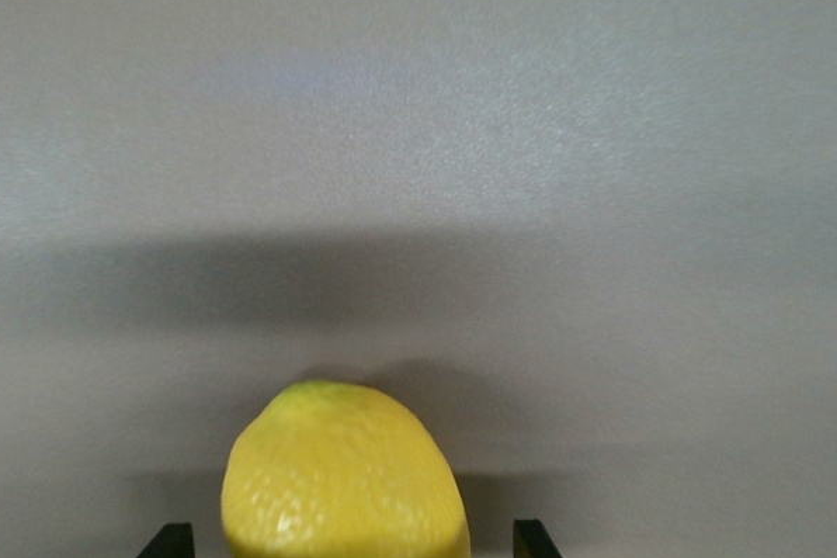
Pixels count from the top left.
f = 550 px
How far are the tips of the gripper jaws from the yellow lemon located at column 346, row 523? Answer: 1.4 in
